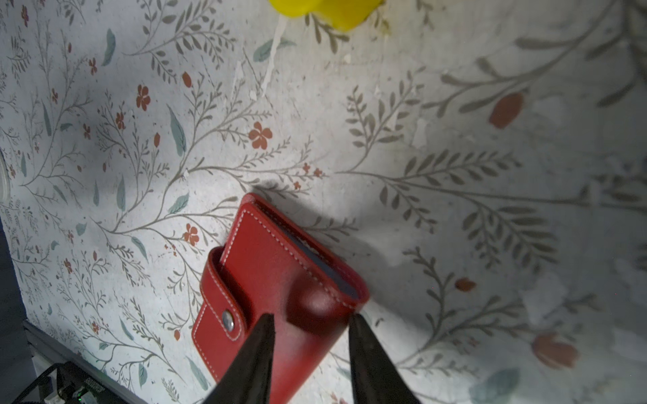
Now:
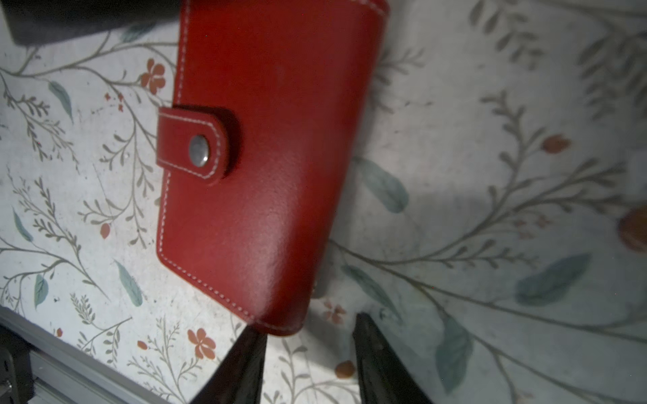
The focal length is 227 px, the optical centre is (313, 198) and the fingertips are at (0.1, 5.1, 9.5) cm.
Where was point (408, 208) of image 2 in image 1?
[373, 333]
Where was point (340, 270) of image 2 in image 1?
[336, 371]
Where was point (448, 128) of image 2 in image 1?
[386, 272]
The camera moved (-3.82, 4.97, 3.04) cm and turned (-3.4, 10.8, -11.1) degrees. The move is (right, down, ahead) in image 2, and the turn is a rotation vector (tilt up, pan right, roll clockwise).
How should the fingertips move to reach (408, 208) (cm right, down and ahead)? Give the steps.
Same point in image 1: (373, 333)
Lens distortion: small, but non-square pixels can throw off triangulation
Depth ≈ 8.3 cm
Right of the camera = (x − centre x) × depth ÷ focal length = (408 − 313) × 8.3 ÷ 227 = 3.5 cm
Down from the camera = (y − centre y) × depth ÷ focal length = (208 − 198) × 8.3 ÷ 227 = 0.4 cm
From the fingertips = (right, down, depth) − fingertips = (3.5, 0.4, 8.3) − (0.1, 5.1, 9.5) = (3.4, -4.7, -1.2) cm
Between the fingers? no
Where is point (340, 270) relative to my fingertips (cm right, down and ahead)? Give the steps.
Same point in image 1: (336, 371)
Lens distortion: small, but non-square pixels can throw off triangulation
Depth ≈ 9.4 cm
Right of the camera ≈ 1.1 cm
Down from the camera ≈ 2.8 cm
From the fingertips = (right, down, depth) − fingertips = (1.1, 2.8, 9.4) − (0.1, 5.1, 9.5) = (1.0, -2.3, -0.1) cm
Between the fingers? no
